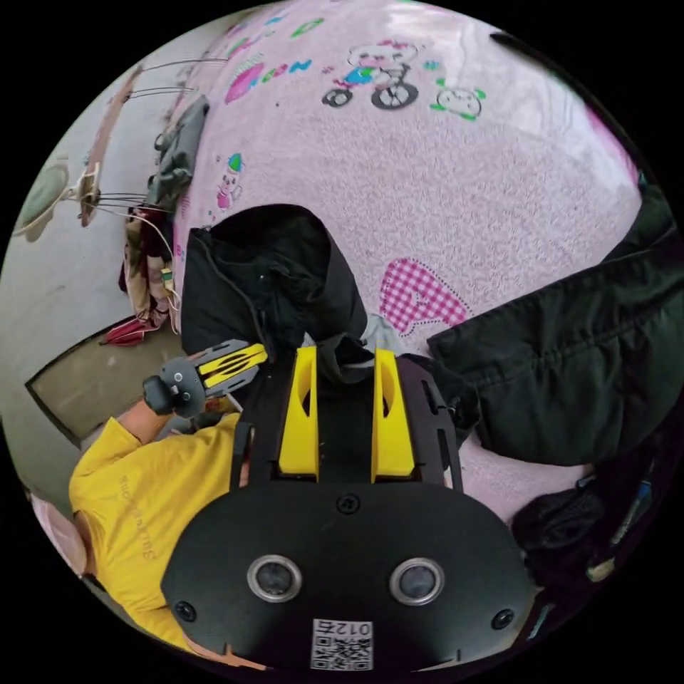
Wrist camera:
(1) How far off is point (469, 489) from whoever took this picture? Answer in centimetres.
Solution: About 28.1 cm.
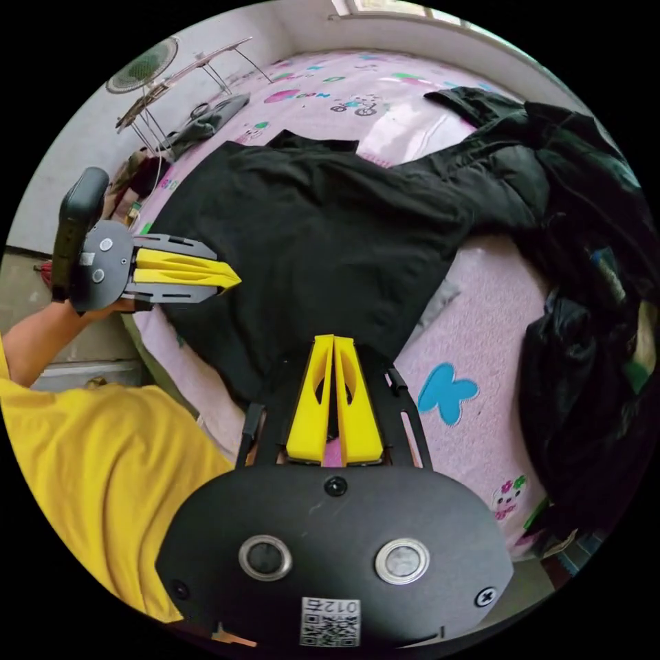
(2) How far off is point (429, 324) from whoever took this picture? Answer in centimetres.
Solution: About 27.3 cm.
